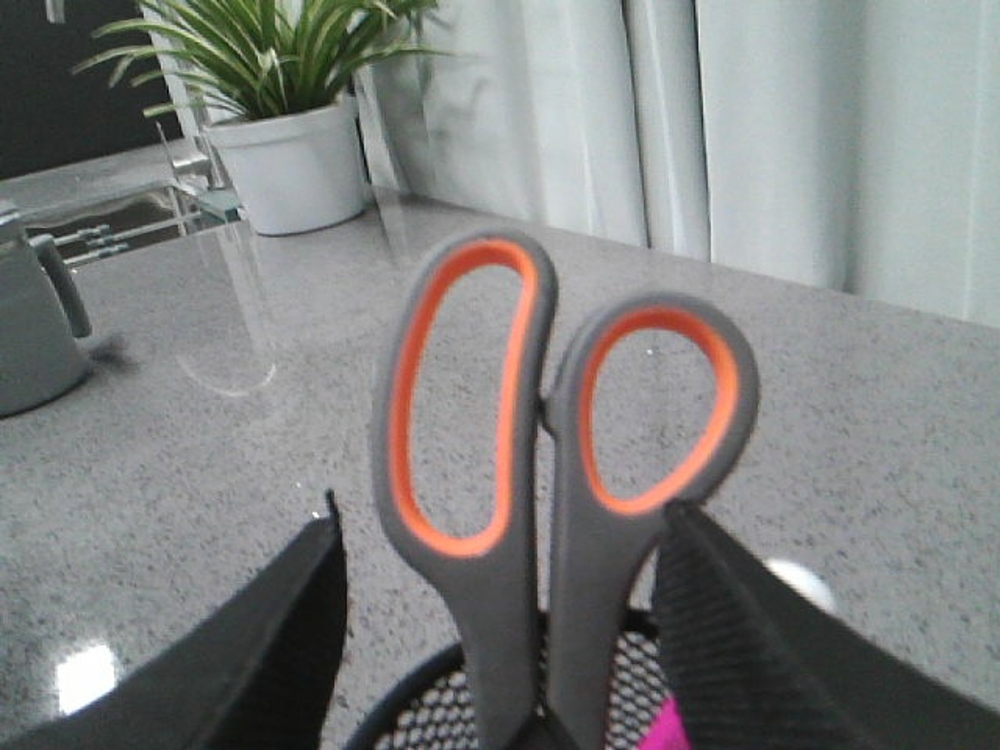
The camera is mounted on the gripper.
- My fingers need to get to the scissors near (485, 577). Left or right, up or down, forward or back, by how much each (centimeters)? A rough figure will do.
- I'd say 0 centimetres to the left, 2 centimetres down and 2 centimetres forward.
